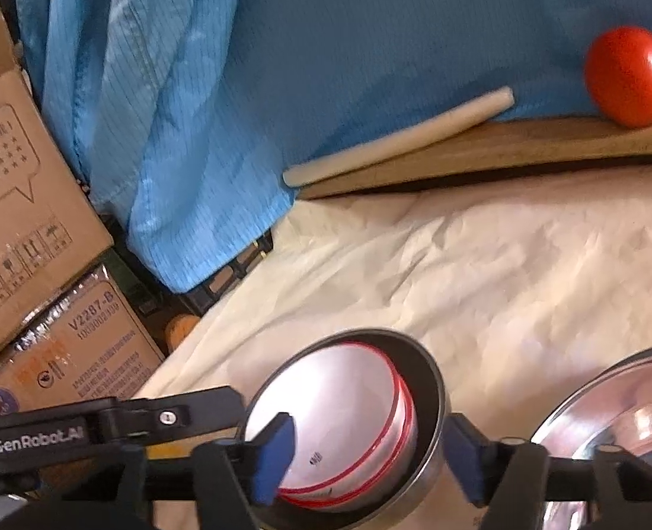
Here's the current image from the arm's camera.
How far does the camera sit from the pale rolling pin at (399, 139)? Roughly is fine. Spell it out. thirty-seven centimetres
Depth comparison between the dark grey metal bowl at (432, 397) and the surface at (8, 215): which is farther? the surface at (8, 215)
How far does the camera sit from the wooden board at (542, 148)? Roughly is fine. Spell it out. twenty-eight centimetres
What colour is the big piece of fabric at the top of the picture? The fabric is blue.
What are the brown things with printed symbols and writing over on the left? They are cardboard boxes.
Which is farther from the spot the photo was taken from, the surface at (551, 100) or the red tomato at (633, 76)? the surface at (551, 100)
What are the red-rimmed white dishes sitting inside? A round metal bowl
